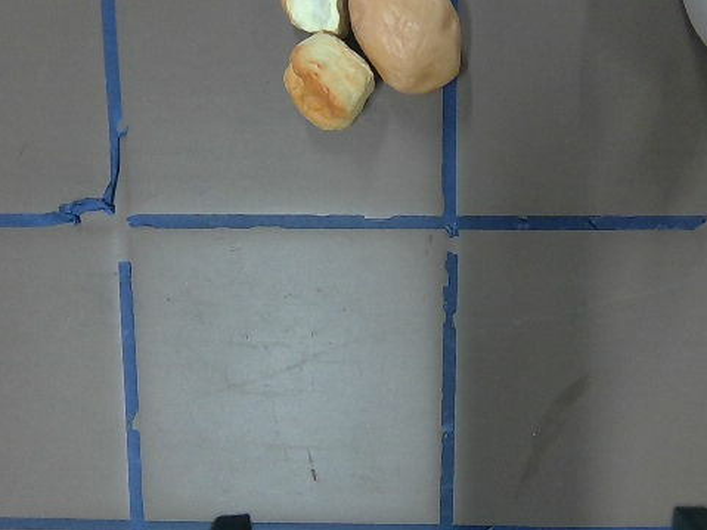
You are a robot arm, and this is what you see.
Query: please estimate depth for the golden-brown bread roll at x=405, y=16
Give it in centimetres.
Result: Around 42.1 cm.
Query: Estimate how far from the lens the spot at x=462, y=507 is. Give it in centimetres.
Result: Around 51.5 cm.
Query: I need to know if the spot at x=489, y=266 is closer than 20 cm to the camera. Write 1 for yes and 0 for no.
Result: 0
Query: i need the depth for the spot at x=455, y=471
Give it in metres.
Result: Around 0.512 m.
